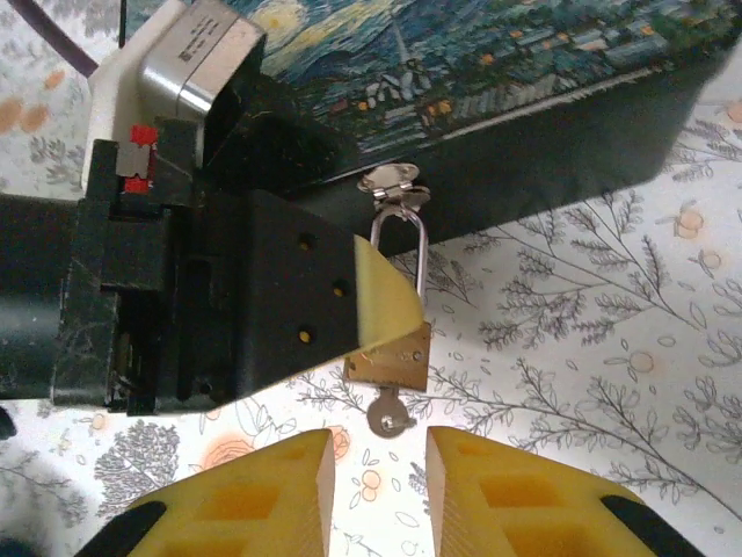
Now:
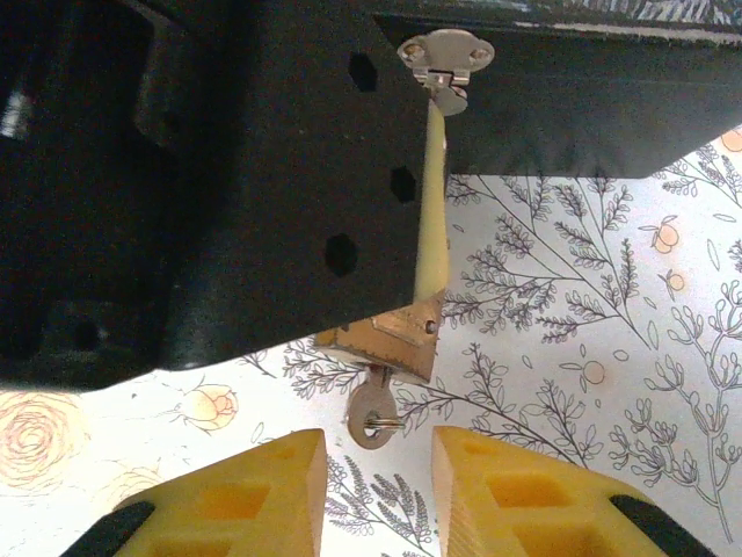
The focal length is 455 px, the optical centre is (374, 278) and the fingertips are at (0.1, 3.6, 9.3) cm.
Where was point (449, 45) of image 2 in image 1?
[386, 174]
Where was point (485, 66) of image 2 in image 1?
[418, 174]
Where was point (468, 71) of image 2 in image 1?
[409, 180]
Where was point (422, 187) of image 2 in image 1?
[356, 284]
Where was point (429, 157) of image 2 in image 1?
[358, 266]
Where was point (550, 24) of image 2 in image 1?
[441, 138]
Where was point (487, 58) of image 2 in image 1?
[415, 170]
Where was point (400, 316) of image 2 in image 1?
[387, 353]
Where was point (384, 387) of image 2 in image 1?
[393, 400]
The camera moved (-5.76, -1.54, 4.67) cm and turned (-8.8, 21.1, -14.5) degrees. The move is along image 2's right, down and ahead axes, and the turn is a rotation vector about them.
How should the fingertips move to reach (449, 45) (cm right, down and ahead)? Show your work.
Same point in image 1: (386, 174)
Lens distortion: small
With the camera's turn undone = (386, 174) rotated by (8.8, -21.1, 14.5) degrees = (249, 74)
Disparity in x = 249 - 449 = -200 px
Pixels from centre = 249 - 374 = -125 px
Depth = (focal length · move right - pixels from centre · move ahead) / disparity = (455 · (-5.76) - (-125) · 4.67) / (-200) = (-2620.8 - (-583.75)) / (-200) = -2037.05 / (-200) = 10.2 cm
Right of the camera = (x - centre x) · depth / focal length = (449 - 374) · 10.2 / 455 = 1.7 cm
Down from the camera = (y - centre y) · depth / focal length = (45 - 278) · 10.2 / 455 = -5.2 cm
From the fingertips = (right, down, depth) - fingertips = (1.7, -5.2, 10.2) - (0.1, 3.6, 9.3) = (1.6, -8.8, 0.9) cm
Between the fingers? no
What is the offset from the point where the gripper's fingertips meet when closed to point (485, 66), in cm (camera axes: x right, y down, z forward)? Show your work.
Same point in image 1: (418, 174)
Lens distortion: small
With the camera's turn undone = (418, 174) rotated by (8.8, -21.1, 14.5) degrees = (283, 87)
Disparity in x = 283 - 485 = -202 px
Pixels from centre = 283 - 374 = -91 px
Depth = (focal length · move right - pixels from centre · move ahead) / disparity = (455 · (-5.76) - (-91) · 4.67) / (-202) = (-2620.8 - (-424.97)) / (-202) = -2195.83 / (-202) = 10.9 cm
Right of the camera = (x - centre x) · depth / focal length = (485 - 374) · 10.9 / 455 = 2.7 cm
Down from the camera = (y - centre y) · depth / focal length = (66 - 278) · 10.9 / 455 = -5.1 cm
From the fingertips = (right, down, depth) - fingertips = (2.7, -5.1, 10.9) - (0.1, 3.6, 9.3) = (2.6, -8.7, 1.6) cm
Between the fingers? no
